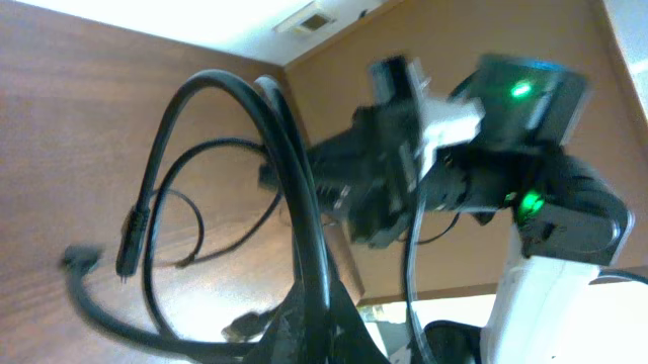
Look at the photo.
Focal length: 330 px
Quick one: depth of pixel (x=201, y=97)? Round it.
~29 in
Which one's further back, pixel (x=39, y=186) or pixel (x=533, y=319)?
Pixel (x=39, y=186)
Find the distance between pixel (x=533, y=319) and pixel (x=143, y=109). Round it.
~26 in
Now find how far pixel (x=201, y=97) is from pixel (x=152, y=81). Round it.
~5 in
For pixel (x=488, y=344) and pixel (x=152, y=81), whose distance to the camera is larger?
Pixel (x=152, y=81)
